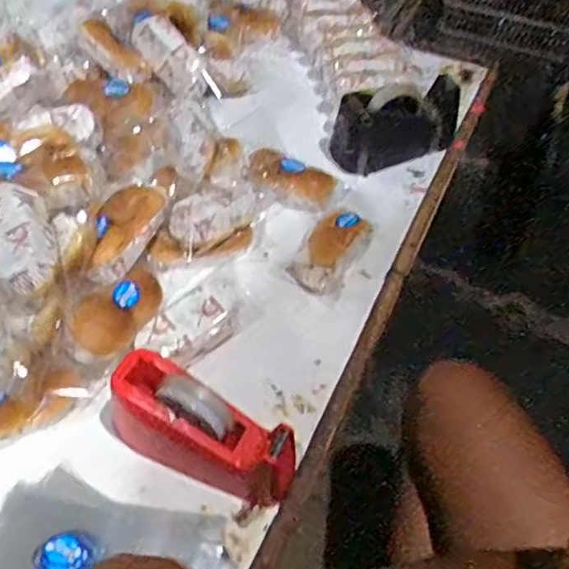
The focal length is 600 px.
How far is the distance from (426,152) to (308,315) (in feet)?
1.195

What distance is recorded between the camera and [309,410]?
69.2 centimetres

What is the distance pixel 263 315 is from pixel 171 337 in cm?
12.7

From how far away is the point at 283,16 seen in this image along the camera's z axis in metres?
1.157

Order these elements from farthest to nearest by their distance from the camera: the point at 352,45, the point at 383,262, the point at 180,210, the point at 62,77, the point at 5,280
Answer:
the point at 352,45 > the point at 62,77 > the point at 383,262 > the point at 180,210 > the point at 5,280

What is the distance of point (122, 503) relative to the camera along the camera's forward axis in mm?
617

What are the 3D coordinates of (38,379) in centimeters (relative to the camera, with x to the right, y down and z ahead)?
(-26.5, 10.3, 63.5)

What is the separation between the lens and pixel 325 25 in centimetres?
105.5

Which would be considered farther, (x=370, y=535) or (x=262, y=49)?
(x=262, y=49)

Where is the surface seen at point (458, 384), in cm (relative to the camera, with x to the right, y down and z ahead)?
(18.8, 10.8, 64.6)

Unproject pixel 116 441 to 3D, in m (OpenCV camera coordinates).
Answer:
(-0.186, 0.174, 0.653)

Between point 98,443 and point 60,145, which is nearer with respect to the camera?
point 98,443

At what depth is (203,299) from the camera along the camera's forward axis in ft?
2.367

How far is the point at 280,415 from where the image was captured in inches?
27.10

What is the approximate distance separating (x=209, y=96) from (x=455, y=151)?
0.410 meters

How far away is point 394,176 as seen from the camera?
94.4 cm

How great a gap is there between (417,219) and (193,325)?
40.2cm

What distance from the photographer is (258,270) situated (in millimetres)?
816

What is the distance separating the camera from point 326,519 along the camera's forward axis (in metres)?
0.613

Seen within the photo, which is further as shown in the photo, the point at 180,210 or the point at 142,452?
the point at 180,210

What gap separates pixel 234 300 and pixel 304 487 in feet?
0.788

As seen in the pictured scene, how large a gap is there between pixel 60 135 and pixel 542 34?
3.849 ft

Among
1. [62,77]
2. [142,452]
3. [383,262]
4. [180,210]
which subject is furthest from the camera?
[62,77]
